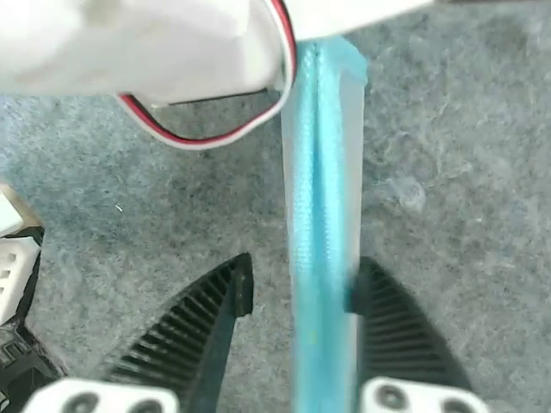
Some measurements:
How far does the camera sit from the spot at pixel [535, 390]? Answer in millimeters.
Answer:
260
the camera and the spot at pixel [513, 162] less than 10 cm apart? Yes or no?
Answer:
No
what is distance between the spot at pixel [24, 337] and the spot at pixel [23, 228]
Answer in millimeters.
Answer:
66
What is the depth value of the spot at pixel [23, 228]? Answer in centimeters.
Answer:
21.4
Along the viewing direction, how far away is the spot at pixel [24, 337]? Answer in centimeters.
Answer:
22.7
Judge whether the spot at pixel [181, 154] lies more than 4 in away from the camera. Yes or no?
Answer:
Yes
